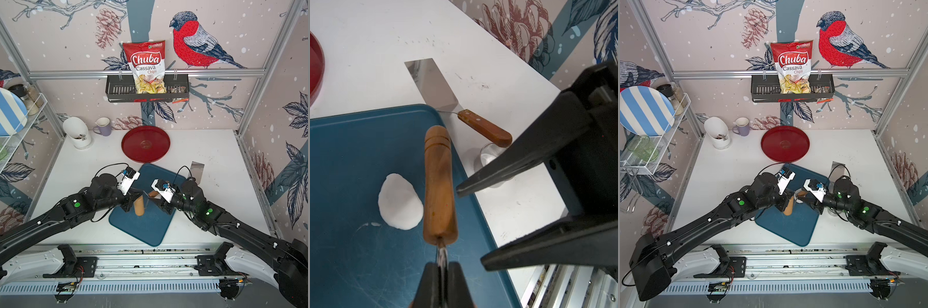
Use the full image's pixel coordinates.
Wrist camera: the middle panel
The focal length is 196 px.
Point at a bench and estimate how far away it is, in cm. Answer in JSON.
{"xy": [367, 34], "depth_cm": 45.2}
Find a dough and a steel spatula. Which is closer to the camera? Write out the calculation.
Dough: pixel (400, 205), depth ≈ 27.8 cm
Steel spatula: pixel (434, 85), depth ≈ 43.1 cm
Compare the depths: 27.8 < 43.1
Closer to the camera: dough
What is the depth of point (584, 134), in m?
0.11
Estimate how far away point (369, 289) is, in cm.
23.8
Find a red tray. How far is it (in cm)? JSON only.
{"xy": [316, 79], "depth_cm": 35.8}
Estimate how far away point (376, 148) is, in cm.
32.5
